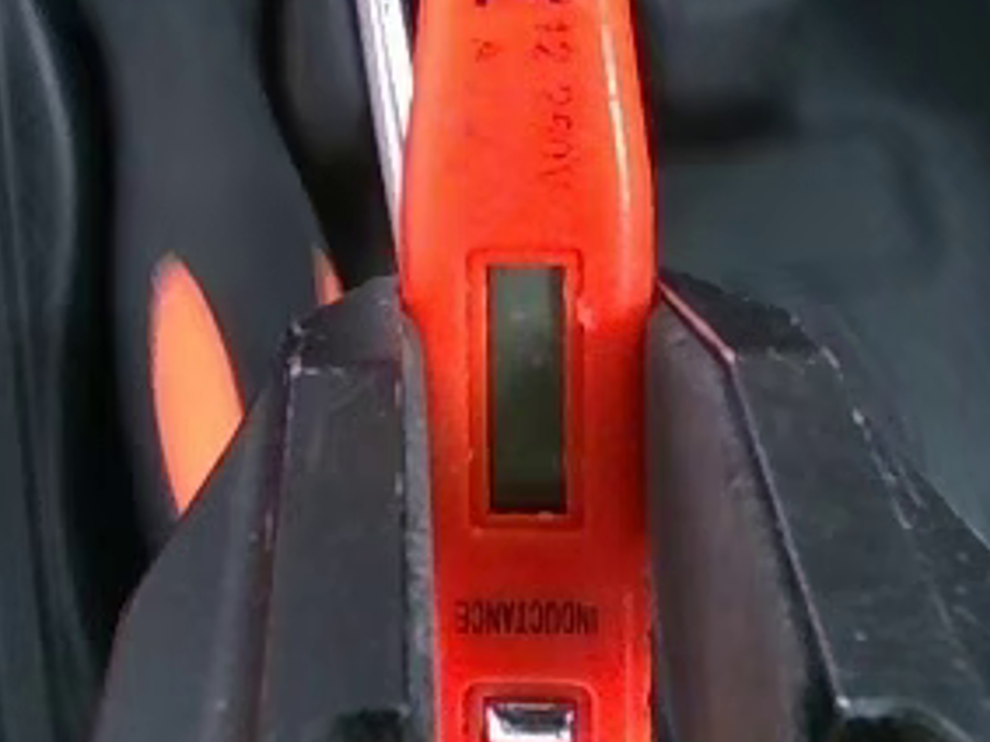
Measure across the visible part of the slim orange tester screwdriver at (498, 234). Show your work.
Physical size ≈ 1.6 cm
Edge pixels: (400, 234), (655, 234)
Size in the image = 655 - 400 = 255 px
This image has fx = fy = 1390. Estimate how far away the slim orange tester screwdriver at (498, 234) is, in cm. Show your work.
Distance = focal length * physical size / size in the image = 1390 * 1.6 / 255 = 8.7 cm
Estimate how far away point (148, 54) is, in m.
0.134
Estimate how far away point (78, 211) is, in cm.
12.7
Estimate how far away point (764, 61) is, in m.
0.142
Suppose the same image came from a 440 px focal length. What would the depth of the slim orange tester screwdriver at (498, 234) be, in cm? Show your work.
Distance = focal length * physical size / size in the image = 440 * 1.6 / 255 = 2.8 cm
